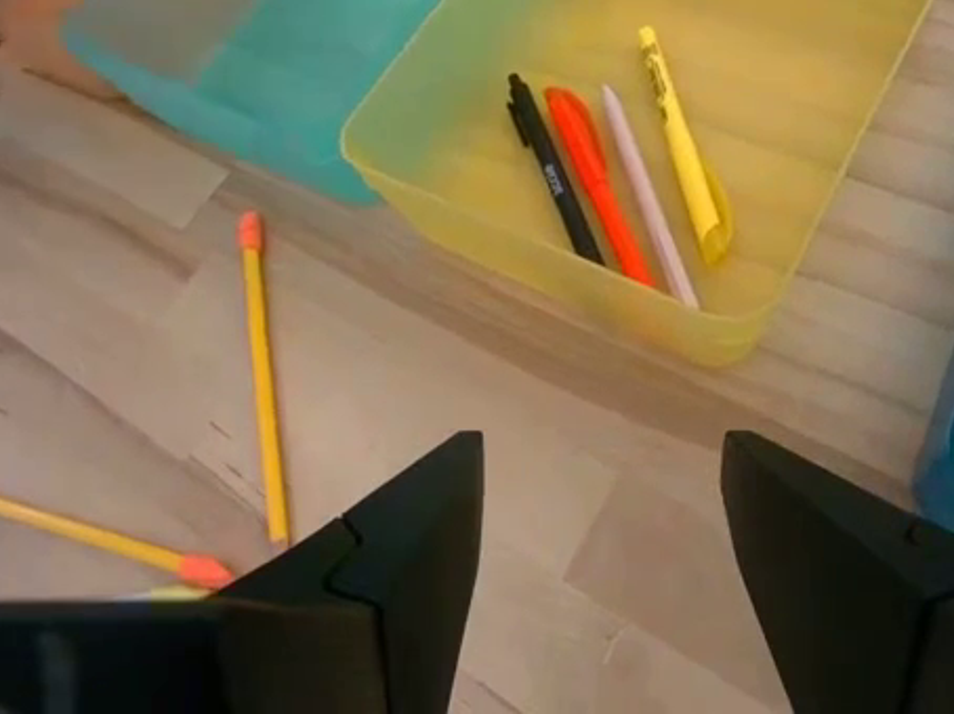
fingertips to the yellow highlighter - 0.230m
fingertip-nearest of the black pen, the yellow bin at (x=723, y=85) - The black pen
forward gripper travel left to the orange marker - 0.229m
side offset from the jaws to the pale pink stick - Right: 0.033m
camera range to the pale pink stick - 0.303m
